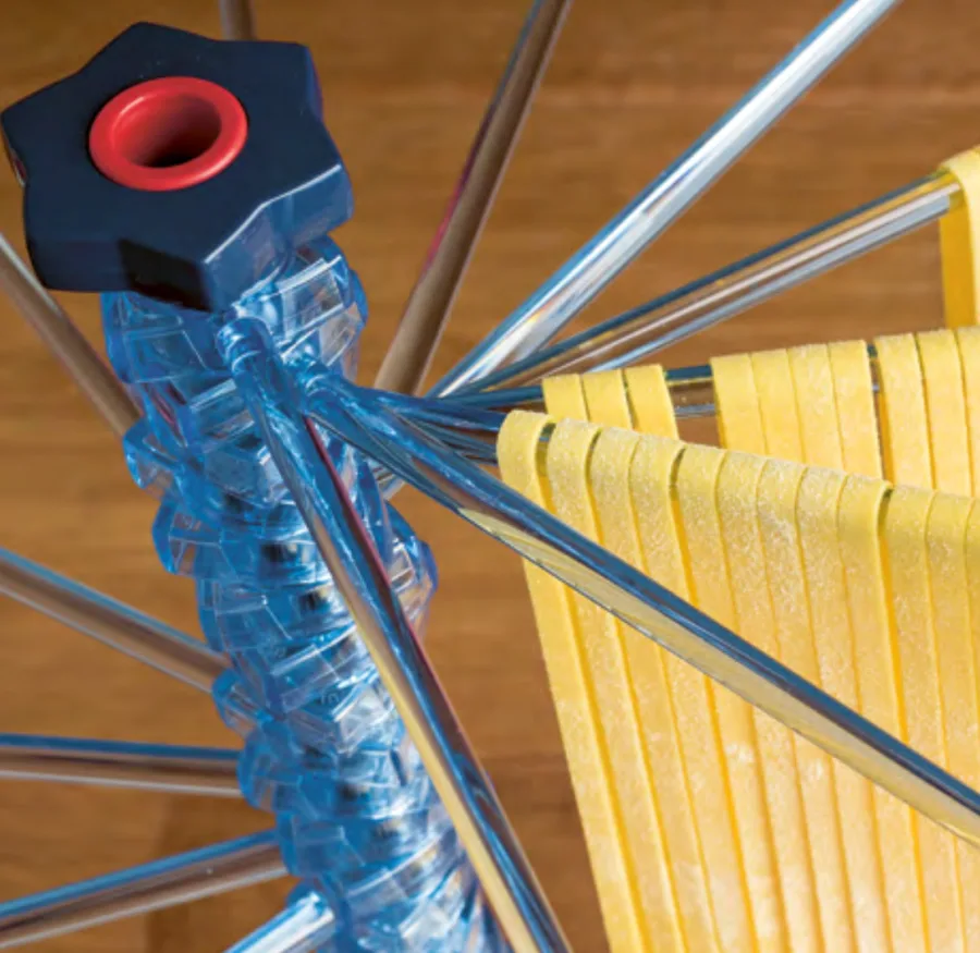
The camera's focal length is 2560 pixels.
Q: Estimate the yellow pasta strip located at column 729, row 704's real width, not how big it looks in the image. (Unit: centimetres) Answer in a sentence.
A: The width of the yellow pasta strip located at column 729, row 704 is 0.5 cm.
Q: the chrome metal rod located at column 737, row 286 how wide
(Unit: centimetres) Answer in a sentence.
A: The chrome metal rod located at column 737, row 286 has a width of 0.8 cm.
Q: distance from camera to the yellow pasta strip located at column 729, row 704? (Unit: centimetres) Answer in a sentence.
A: Relative to the camera, the yellow pasta strip located at column 729, row 704 sits at a depth of 42.6 cm.
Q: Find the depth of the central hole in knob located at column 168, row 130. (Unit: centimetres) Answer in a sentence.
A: In camera coordinates, the central hole in knob located at column 168, row 130 has a depth of 42.1 cm.
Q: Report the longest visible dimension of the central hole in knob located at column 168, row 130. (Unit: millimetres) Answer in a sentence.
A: The longest visible dimension of the central hole in knob located at column 168, row 130 is 17 mm.
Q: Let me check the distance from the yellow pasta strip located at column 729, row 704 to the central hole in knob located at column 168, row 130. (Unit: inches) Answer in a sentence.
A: The distance of the yellow pasta strip located at column 729, row 704 from the central hole in knob located at column 168, row 130 is about 5.2 in.
